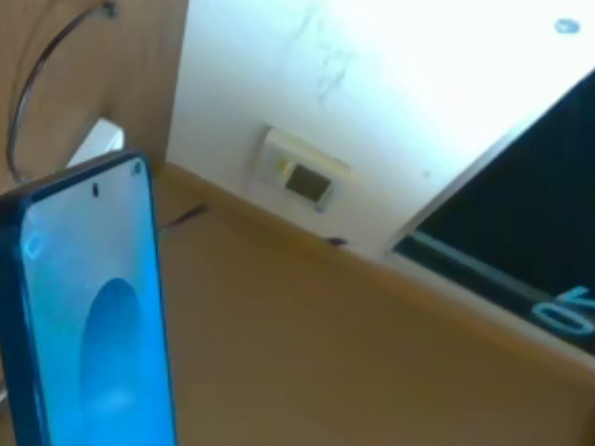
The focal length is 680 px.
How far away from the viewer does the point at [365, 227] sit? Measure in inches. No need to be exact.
around 41 in
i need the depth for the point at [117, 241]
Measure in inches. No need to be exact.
around 6 in
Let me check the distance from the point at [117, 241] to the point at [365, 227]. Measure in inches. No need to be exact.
around 35 in
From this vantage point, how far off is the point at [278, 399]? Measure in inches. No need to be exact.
around 38 in
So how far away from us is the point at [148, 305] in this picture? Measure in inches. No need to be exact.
around 7 in
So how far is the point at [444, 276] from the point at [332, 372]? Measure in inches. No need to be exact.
around 10 in
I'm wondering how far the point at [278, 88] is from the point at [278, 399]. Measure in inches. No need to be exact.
around 17 in
